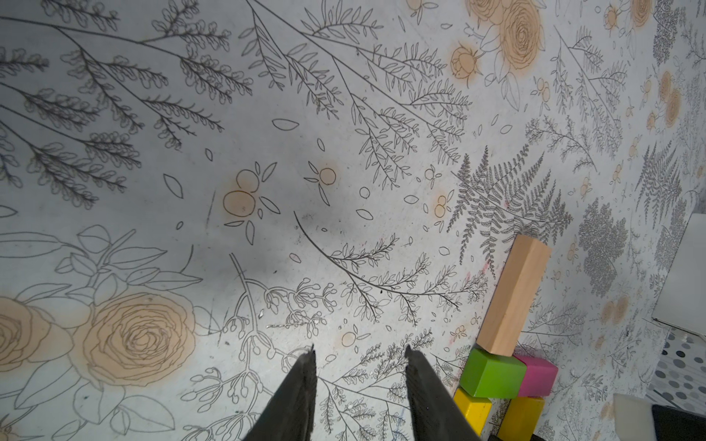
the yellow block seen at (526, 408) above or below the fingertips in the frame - below
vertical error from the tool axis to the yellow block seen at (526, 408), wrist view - 16.2 centimeters down
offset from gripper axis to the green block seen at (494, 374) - 10.6 centimeters right, 9.7 centimeters down
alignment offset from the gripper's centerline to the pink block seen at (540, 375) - 17.0 centimeters right, 13.4 centimeters down
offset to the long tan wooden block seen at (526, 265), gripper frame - 12.7 centimeters right, 2.4 centimeters down, 9.0 centimeters forward
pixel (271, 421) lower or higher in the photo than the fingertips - lower
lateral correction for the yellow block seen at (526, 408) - right
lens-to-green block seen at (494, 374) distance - 19.2 centimeters
